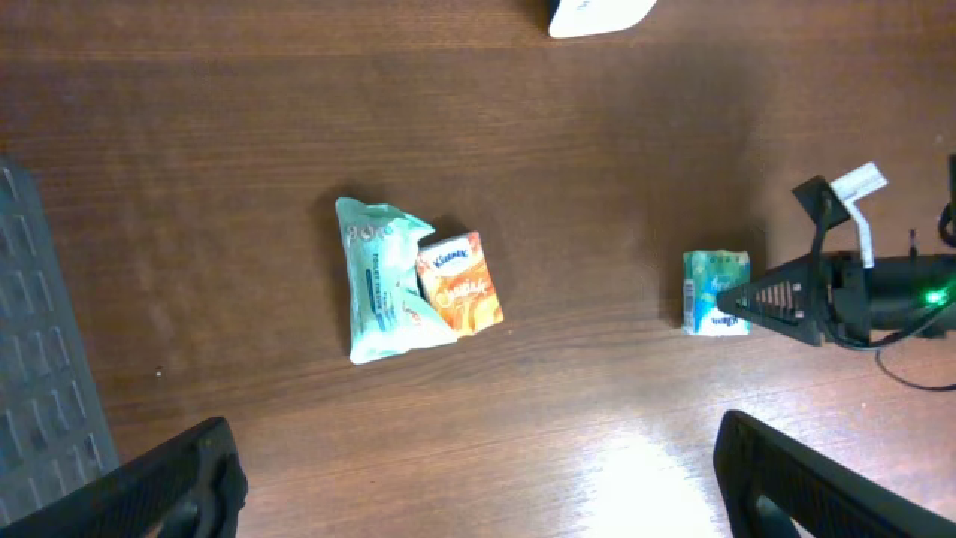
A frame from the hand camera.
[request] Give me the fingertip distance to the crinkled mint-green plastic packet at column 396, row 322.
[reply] About 0.267 m.
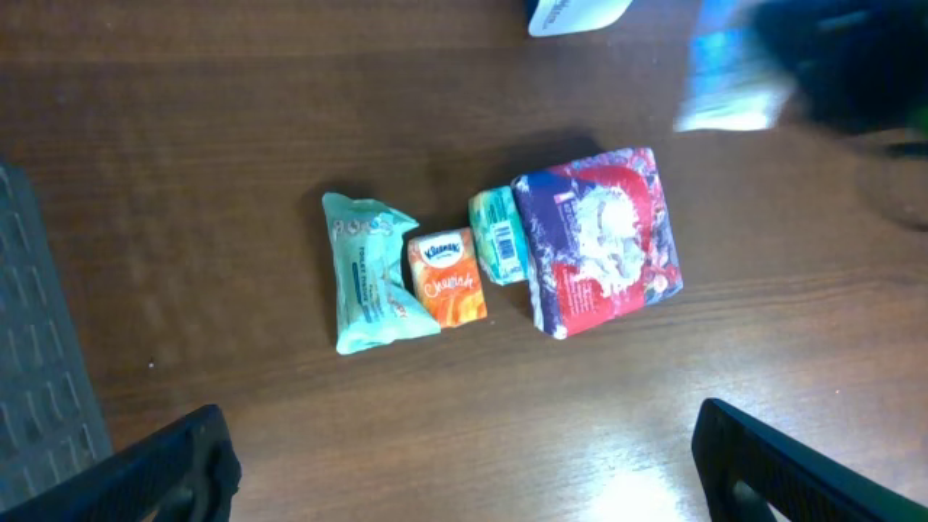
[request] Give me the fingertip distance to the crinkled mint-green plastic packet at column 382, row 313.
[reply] About 0.266 m.
